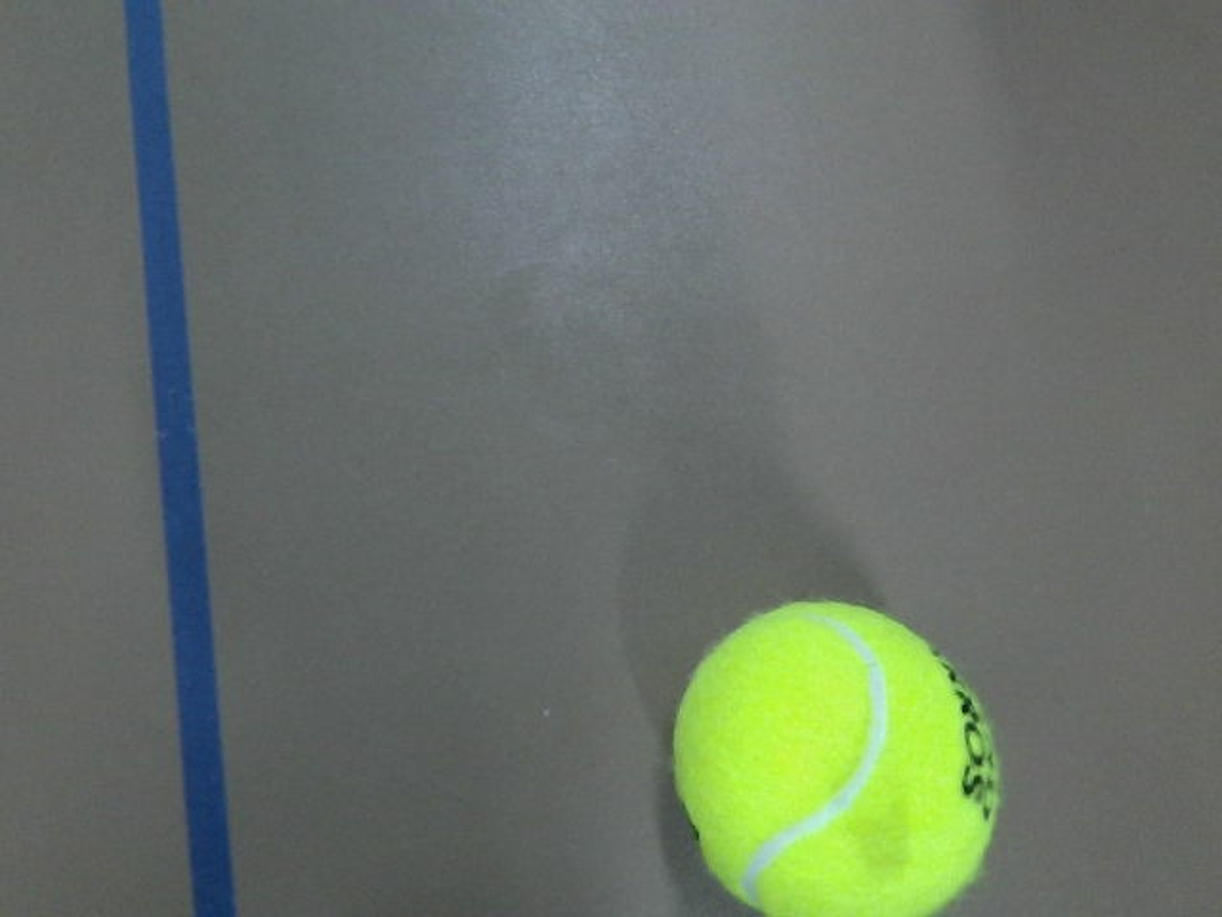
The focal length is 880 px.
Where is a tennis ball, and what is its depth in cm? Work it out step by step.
Pixel: (837, 759)
Edge pixels: (674, 759), (995, 759)
Size in the image = 995 − 674 = 321 px
Actual size ≈ 6.4 cm
Depth = focal length × actual size ÷ size in the image = 880 × 6.4 ÷ 321 = 17.5 cm
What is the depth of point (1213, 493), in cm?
24.3
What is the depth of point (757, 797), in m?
0.166
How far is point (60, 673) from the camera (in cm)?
21.6
